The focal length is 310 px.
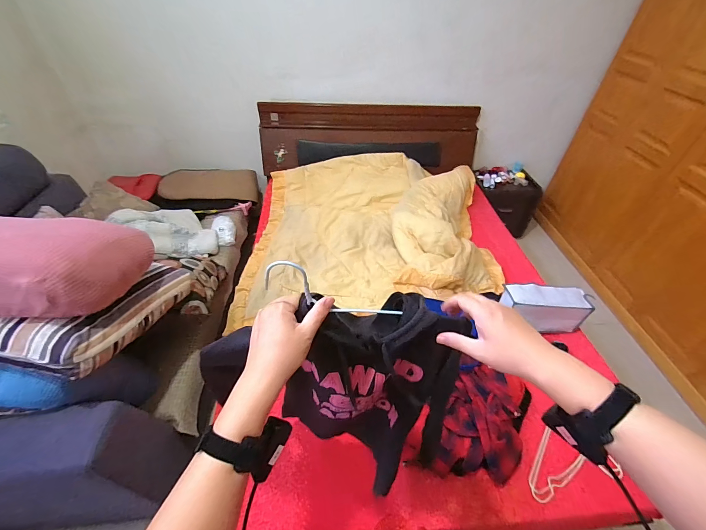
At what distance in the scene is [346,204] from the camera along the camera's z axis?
6.335 ft

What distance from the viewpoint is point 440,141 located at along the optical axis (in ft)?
7.785

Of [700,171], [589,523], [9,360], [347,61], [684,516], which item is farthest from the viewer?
[347,61]

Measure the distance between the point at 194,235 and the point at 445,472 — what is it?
5.416 ft

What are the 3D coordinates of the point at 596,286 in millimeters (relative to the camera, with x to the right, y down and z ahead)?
(1752, 157, 2245)

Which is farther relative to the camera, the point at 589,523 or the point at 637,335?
the point at 637,335

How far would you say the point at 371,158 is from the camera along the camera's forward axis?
7.278 feet

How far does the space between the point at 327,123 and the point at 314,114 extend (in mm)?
113

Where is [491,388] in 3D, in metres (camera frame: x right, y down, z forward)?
(0.483, 0.430, 1.085)

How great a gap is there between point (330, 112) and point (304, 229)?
106.2cm

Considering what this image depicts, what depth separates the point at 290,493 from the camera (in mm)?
910

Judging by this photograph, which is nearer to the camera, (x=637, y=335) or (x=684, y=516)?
(x=684, y=516)

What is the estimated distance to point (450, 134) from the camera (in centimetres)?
228.8

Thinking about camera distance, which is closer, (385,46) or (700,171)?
(700,171)

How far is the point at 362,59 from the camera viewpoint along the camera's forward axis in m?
2.434

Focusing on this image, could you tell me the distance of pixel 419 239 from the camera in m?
1.633

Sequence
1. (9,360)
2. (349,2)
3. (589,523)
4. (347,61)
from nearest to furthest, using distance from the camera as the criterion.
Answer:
1. (9,360)
2. (589,523)
3. (349,2)
4. (347,61)

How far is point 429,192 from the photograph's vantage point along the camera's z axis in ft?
6.299

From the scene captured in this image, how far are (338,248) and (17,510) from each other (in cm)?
154.9

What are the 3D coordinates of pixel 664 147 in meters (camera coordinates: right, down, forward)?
(1.762, -0.663, 1.762)

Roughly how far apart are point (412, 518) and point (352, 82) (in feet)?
9.049

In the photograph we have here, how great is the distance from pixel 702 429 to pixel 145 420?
9.286ft

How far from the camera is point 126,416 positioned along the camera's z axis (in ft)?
3.289
